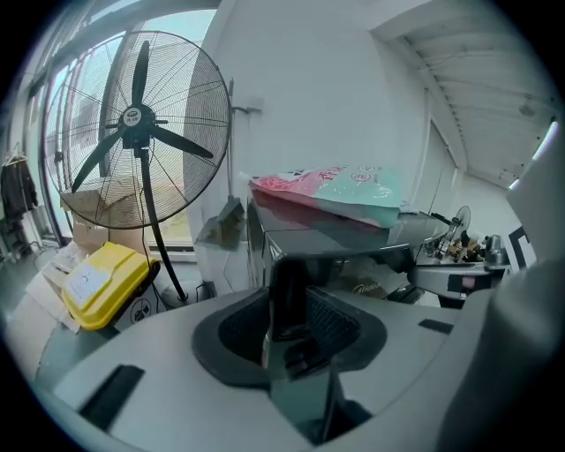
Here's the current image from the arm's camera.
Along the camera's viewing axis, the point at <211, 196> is 672 millimeters out.
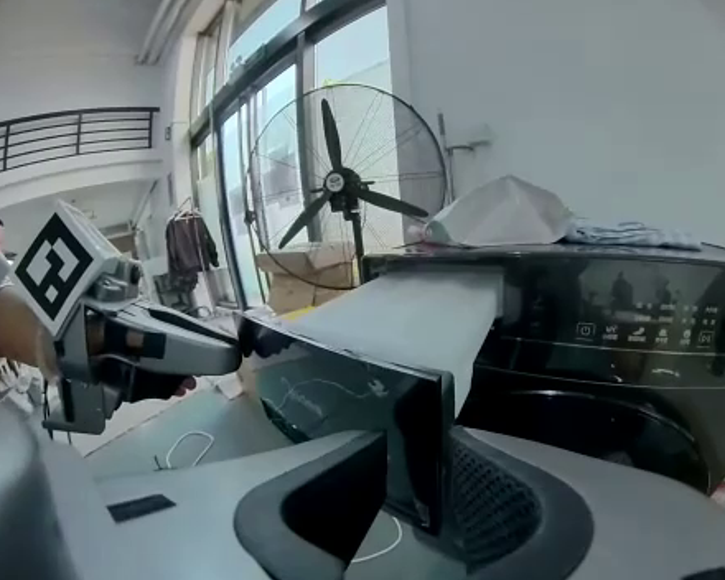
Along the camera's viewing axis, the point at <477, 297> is 219 millimeters out.
